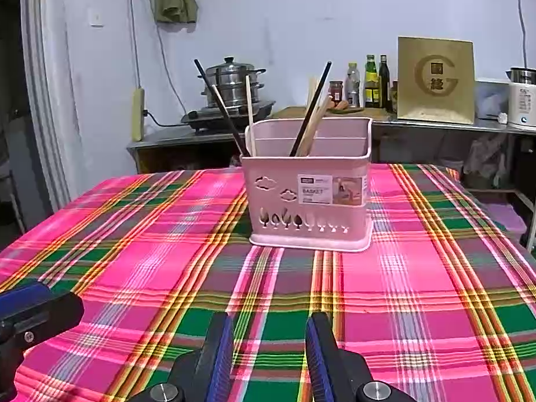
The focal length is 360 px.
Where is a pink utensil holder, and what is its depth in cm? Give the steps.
Location: (305, 203)
Edges: (245, 184), (367, 184)
Apparent size = 367 - 245 = 122 px
True size: about 13.8 cm
Depth = focal length * true size / apparent size = 360 * 13.8 / 122 = 40.7 cm
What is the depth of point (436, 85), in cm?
108.6
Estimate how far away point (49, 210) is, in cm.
168.7
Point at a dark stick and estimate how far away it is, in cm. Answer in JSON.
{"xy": [296, 147], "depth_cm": 38.2}
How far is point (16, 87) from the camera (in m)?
2.106
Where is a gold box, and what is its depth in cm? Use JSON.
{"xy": [434, 69], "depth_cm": 105.6}
